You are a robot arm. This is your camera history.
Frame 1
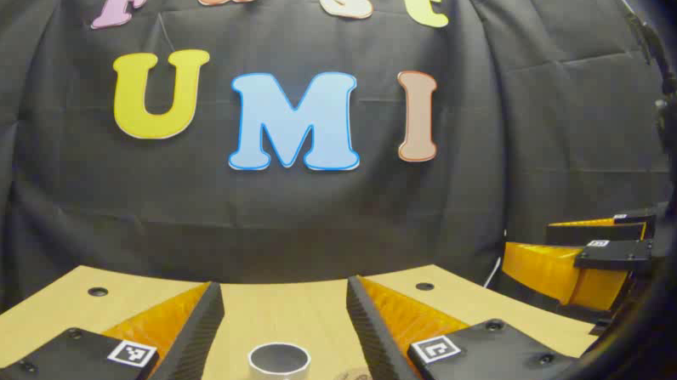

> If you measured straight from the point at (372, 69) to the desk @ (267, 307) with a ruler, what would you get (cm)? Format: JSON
{"result_cm": 72.1}
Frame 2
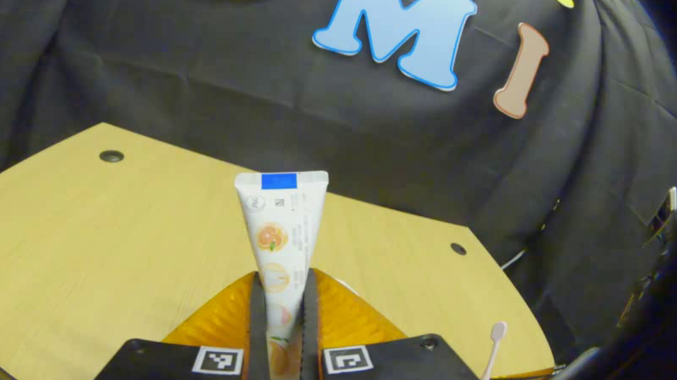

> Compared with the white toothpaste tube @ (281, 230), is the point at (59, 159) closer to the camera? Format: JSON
{"result": false}
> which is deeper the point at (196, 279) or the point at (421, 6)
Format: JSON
{"result": "point at (421, 6)"}
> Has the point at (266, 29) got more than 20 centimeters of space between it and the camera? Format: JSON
{"result": true}
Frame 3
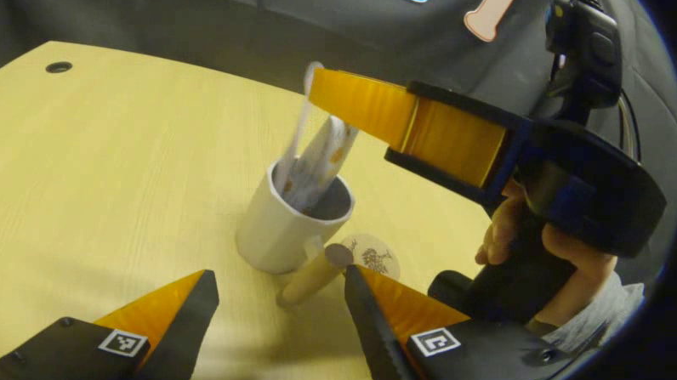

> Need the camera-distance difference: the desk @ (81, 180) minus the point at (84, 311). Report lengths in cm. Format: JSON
{"result_cm": 6.6}
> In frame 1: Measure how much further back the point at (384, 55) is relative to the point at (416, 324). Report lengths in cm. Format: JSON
{"result_cm": 57.5}
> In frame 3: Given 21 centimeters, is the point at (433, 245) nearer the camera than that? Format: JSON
{"result": false}
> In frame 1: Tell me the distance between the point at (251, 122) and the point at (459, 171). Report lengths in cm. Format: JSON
{"result_cm": 59.5}
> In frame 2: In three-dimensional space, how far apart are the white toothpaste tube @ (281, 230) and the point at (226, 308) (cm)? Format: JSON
{"result_cm": 4.7}
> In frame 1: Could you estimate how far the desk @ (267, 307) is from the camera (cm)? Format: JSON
{"result_cm": 54.3}
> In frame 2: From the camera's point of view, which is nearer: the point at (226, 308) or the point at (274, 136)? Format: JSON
{"result": "point at (226, 308)"}
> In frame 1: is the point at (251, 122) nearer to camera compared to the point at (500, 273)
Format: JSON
{"result": true}
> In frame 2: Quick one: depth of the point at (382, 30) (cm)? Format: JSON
{"result_cm": 51.9}
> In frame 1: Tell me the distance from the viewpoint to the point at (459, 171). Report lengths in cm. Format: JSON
{"result_cm": 75.0}
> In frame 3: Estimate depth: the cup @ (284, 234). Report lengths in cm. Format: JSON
{"result_cm": 20.6}
